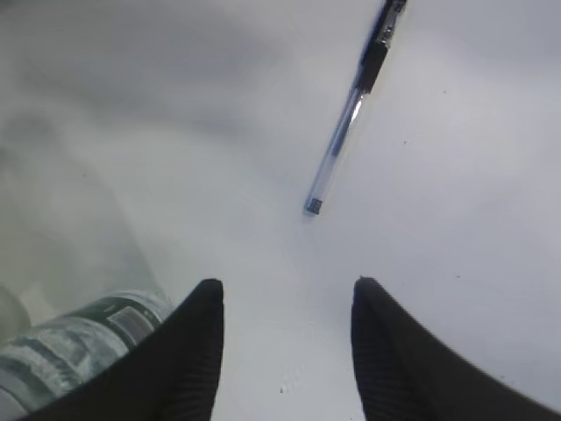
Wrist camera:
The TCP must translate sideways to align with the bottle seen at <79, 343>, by 3 in left.
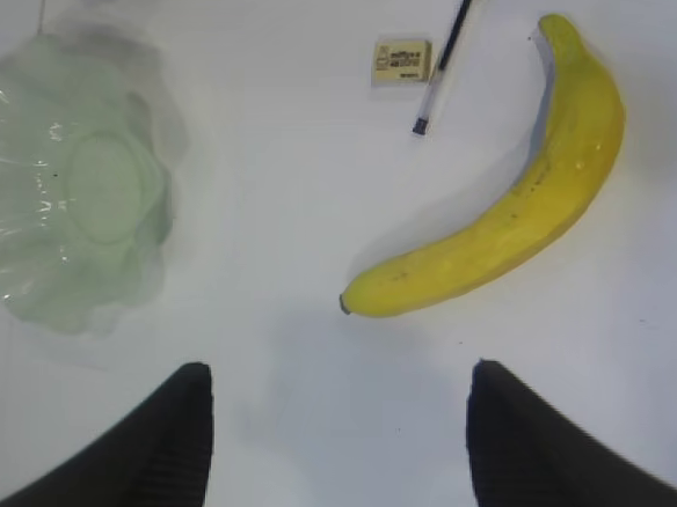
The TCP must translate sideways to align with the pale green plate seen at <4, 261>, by 11 in left.
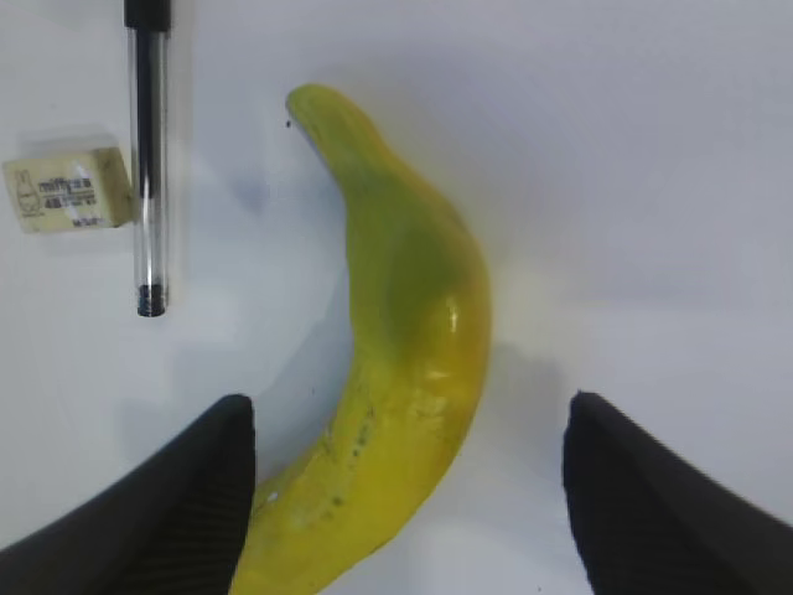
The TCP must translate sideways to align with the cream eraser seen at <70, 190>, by 4 in left.
